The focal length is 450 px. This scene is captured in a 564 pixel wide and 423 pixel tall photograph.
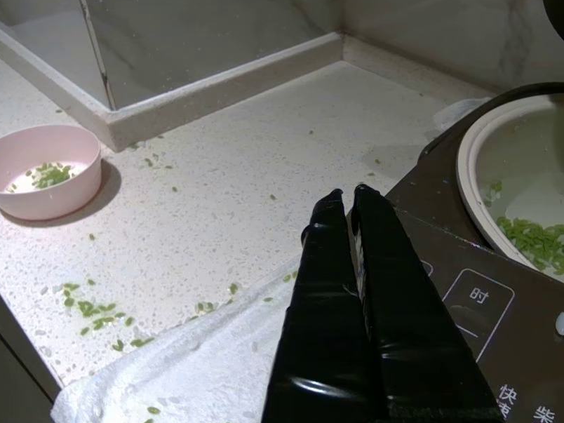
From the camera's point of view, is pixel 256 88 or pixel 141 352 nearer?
pixel 141 352

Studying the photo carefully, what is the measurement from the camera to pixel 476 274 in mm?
152

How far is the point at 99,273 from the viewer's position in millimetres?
415

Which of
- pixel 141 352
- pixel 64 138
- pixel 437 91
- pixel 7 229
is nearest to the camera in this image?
pixel 141 352

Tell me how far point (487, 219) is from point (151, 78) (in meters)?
0.448

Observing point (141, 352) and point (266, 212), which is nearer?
point (141, 352)

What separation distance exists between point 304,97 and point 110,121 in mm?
266

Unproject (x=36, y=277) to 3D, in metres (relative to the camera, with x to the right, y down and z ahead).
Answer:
(-0.213, 0.058, 0.414)

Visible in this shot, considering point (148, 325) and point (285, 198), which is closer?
point (148, 325)

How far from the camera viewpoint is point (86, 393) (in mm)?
324

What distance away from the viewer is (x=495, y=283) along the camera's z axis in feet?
0.482

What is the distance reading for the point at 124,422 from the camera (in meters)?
0.308

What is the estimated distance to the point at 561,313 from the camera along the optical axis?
135 millimetres

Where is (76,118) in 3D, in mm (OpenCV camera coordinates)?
(-255, -116, 597)

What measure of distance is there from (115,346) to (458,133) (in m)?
0.298

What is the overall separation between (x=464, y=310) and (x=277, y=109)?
0.522 metres

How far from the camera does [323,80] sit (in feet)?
2.294

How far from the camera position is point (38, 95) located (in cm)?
64.8

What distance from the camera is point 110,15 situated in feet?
1.611

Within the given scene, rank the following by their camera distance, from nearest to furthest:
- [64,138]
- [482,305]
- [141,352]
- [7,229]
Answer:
1. [482,305]
2. [141,352]
3. [7,229]
4. [64,138]

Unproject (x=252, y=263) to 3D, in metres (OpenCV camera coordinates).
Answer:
(-0.026, 0.048, 0.420)

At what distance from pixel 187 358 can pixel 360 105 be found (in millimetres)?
437

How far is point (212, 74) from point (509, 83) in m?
0.394
